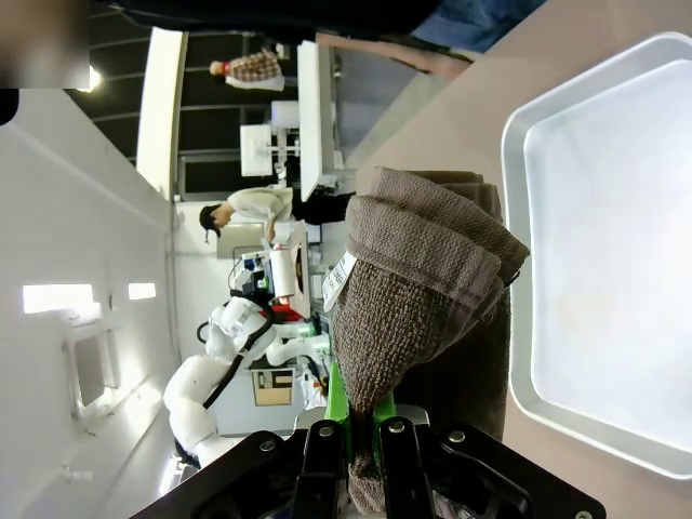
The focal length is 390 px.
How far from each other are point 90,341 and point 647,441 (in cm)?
333.3

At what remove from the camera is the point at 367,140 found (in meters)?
3.695

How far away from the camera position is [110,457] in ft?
8.394

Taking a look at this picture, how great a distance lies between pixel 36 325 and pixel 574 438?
8.715ft

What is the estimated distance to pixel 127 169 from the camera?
367.6cm

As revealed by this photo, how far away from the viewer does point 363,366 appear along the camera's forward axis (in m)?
0.117

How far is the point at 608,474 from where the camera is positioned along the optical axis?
0.301 meters

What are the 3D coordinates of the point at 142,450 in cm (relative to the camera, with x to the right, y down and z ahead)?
(-204.7, 183.3, 329.9)

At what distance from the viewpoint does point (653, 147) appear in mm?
254

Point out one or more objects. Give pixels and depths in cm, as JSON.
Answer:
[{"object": "cloth", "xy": [422, 281], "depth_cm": 11.6}]

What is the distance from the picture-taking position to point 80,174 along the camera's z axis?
2.591 metres

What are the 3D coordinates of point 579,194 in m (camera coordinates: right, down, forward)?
(0.241, -0.076, 0.355)

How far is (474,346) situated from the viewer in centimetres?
14.1

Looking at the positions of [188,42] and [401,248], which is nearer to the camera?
[401,248]

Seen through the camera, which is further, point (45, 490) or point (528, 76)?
point (45, 490)

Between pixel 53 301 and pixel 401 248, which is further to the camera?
pixel 53 301

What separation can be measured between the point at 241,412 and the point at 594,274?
5161 millimetres

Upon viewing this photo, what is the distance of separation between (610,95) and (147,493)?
4365 millimetres
